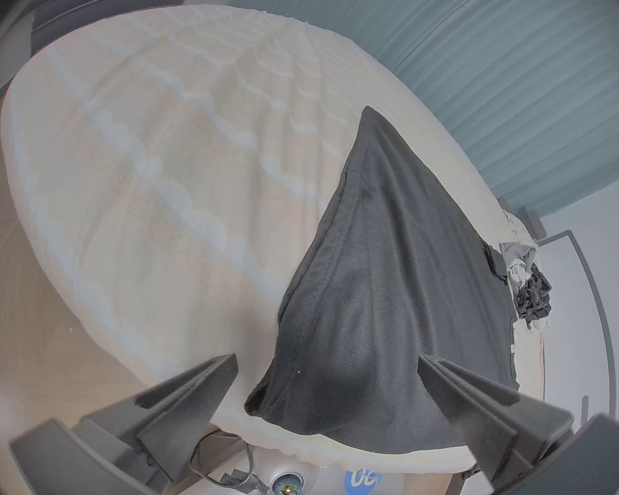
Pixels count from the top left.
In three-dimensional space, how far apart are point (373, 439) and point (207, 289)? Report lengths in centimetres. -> about 15.5 centimetres
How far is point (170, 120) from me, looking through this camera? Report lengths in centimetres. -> about 12.1 centimetres
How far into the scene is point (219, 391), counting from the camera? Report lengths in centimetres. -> about 7.0 centimetres
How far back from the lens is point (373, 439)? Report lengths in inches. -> about 3.9 inches
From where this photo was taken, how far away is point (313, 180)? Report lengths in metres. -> about 0.164 metres
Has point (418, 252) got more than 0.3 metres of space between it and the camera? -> no
